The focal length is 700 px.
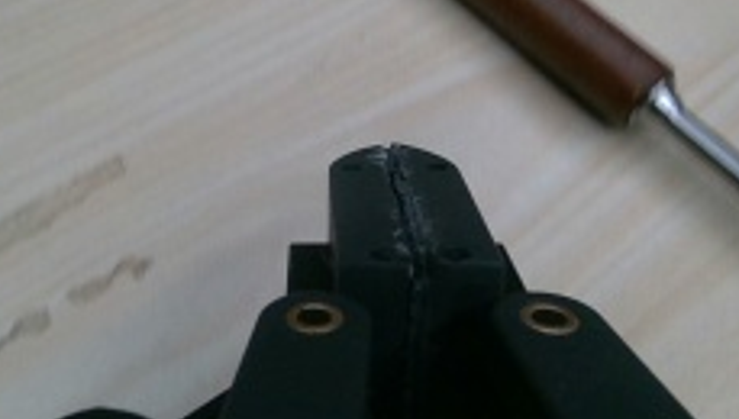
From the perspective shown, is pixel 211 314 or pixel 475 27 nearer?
pixel 211 314

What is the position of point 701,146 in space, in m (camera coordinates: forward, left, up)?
(0.165, -0.076, 0.015)

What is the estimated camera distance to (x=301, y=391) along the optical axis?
0.062 meters

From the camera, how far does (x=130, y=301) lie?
149 millimetres

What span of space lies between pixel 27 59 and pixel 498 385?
166 mm

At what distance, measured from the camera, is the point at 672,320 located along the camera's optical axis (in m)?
0.151

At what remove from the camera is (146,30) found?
190 mm

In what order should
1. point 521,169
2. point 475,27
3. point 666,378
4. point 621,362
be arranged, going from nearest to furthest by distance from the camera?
point 621,362 < point 666,378 < point 521,169 < point 475,27

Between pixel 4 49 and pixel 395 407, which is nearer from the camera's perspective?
pixel 395 407

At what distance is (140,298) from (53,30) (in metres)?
0.090

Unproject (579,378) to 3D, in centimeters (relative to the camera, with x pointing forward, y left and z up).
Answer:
(6.5, -1.9, -1.5)

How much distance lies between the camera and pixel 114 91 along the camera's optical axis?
0.178m

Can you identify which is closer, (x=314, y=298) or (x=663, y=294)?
(x=314, y=298)

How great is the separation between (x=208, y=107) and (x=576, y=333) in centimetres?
12.7

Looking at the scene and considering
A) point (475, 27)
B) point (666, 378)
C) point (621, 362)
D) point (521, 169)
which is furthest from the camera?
point (475, 27)

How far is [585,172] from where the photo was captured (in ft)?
0.548

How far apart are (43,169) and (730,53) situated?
178mm

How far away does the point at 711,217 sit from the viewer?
0.162m

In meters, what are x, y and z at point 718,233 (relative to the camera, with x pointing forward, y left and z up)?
(0.160, -0.077, -0.005)

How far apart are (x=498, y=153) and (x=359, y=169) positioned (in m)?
0.078

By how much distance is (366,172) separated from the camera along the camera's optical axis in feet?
0.319

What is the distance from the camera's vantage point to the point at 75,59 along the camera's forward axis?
0.184m

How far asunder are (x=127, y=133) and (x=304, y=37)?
5.4 centimetres
